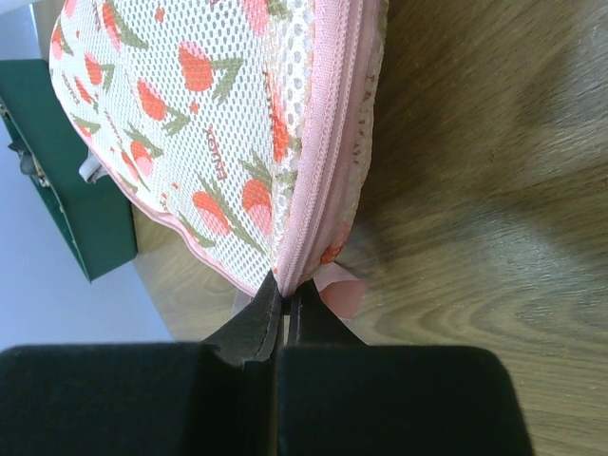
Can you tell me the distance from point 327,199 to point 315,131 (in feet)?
0.06

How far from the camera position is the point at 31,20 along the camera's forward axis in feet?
1.78

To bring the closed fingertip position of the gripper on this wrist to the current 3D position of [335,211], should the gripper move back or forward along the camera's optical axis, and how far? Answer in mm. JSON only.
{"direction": "back", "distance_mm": 42}

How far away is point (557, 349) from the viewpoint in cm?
13.7

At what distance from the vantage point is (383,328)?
0.688ft

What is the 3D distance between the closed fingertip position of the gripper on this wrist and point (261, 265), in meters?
0.02

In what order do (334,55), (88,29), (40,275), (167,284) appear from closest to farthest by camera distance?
(334,55), (88,29), (167,284), (40,275)

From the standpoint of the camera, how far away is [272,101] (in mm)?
118

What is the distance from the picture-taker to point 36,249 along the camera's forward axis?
2.224ft

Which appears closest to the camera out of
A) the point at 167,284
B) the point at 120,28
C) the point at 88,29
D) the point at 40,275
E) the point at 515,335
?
the point at 515,335

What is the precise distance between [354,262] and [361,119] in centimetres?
12.0

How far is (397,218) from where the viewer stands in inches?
6.68

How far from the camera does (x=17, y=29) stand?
1.829ft

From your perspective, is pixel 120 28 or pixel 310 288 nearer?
pixel 310 288

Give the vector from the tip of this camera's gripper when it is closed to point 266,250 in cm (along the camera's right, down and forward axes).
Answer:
(-1.0, -1.1, 0.1)

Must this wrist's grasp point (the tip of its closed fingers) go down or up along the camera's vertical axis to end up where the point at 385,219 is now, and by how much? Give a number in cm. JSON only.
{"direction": "up", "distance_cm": 2.4}

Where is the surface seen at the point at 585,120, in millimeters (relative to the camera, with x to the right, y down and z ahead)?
(78, -31, 103)

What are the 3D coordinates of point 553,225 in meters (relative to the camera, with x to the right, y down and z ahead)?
(0.081, -0.001, 0.121)

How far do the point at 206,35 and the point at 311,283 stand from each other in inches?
3.79

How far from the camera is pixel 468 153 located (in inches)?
5.22

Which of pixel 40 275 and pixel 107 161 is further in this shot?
pixel 40 275

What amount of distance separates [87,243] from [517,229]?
21.21 inches

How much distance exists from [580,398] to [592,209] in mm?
76

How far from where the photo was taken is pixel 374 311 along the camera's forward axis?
0.21m

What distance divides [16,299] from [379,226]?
727 millimetres

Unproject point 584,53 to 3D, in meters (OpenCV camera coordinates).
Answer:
(0.074, -0.047, 0.098)

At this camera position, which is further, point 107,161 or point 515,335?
point 107,161
